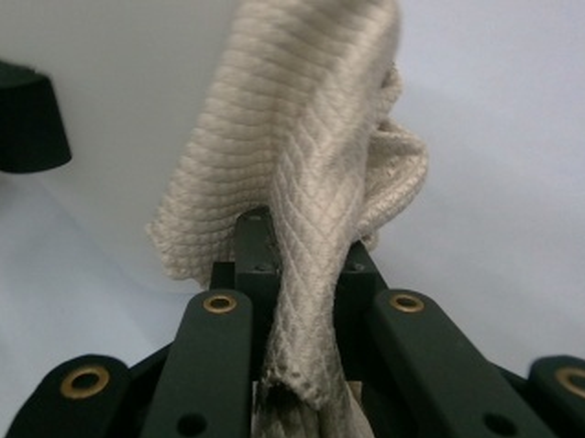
### The spot at (153, 314) or the spot at (349, 120): which one is nearer the camera?
A. the spot at (153, 314)
B. the spot at (349, 120)
B. the spot at (349, 120)

### Give me the depth of the beige cloth at (309, 165).
A. 28cm
B. 5cm
C. 15cm
D. 8cm
D. 8cm

### Estimate how far from the lens the spot at (110, 158) is.
A. 106cm
B. 25cm
C. 51cm
D. 12cm
D. 12cm

